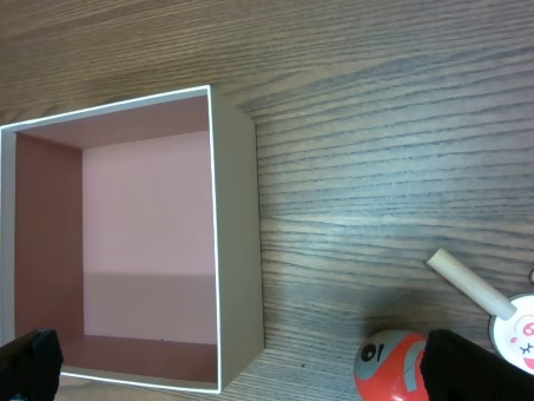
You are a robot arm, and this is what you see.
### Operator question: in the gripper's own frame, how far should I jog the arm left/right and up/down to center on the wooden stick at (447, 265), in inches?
Right 5.5 inches, then down 2.7 inches.

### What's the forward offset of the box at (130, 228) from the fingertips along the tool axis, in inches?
Around 10.0 inches.

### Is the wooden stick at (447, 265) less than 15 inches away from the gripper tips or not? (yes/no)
Yes.

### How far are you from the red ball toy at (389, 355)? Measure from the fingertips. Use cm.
Around 17.4 centimeters.

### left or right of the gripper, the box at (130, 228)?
Left.

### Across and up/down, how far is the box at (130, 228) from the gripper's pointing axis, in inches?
Left 4.0 inches, then down 3.8 inches.

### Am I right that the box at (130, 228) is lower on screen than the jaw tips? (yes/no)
No.

